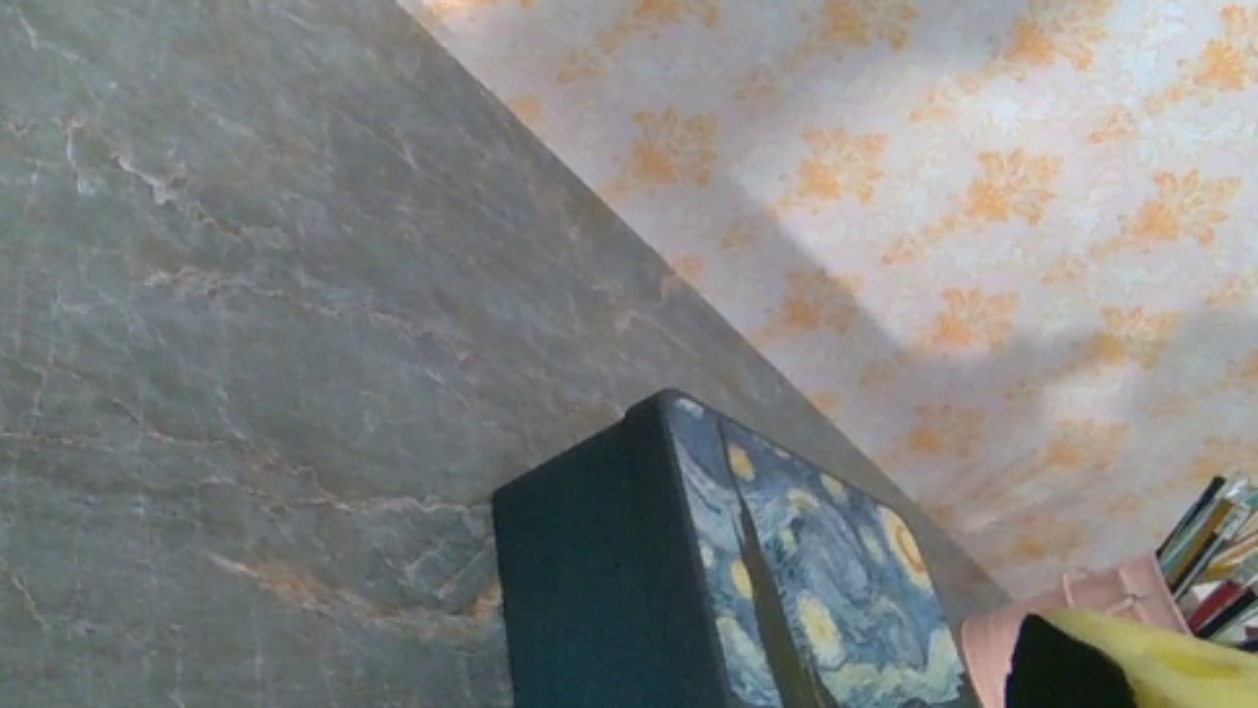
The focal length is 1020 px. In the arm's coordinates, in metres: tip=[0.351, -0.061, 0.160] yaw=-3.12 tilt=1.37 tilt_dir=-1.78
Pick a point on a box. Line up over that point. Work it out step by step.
Box: at (758, 665)
Spot straight below the gripper: below the image
Gap right in the image ≈ 0.174 m
Gap up in the image ≈ 0.086 m
Image right, in the arm's axes = (cos(yaw), sin(yaw)) = (cos(-3.12), sin(-3.12)) = (-1.000, -0.022)
Image up, in the arm's axes = (-sin(yaw), cos(yaw)) = (0.022, -1.000)
Move = gap right · image right + gap up · image up = 0.174 · (-1.000, -0.022) + 0.086 · (0.022, -1.000) = (-0.172, -0.090) m
New position = tip + move = (0.351, -0.061) + (-0.172, -0.090) = (0.179, -0.151) m
Length of the move = √((-0.172)² + (-0.090)²) = 0.194 m
Already lined up (within 0.02 m)? 0.194 ≥ 0.02, so no
